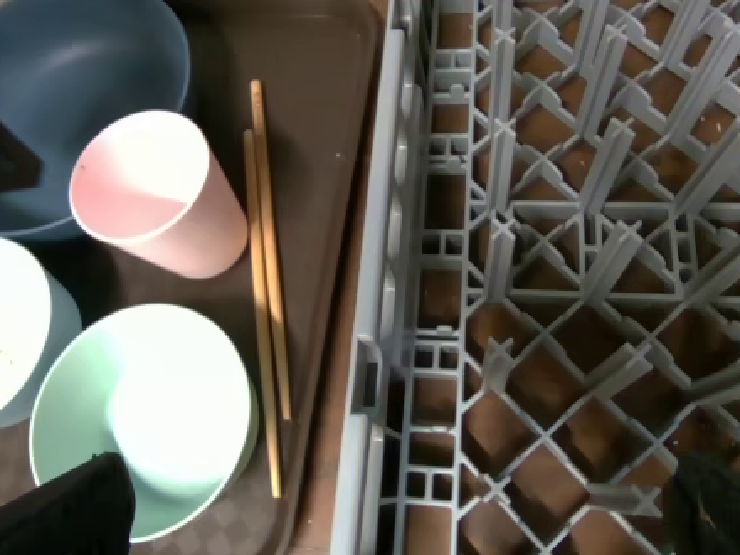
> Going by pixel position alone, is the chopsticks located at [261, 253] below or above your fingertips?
above
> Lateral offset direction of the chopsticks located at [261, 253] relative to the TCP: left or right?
left
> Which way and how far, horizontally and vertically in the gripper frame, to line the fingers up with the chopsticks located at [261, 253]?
left by 3.2 inches, down by 1.7 inches
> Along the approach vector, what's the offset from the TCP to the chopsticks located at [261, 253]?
9.9 inches
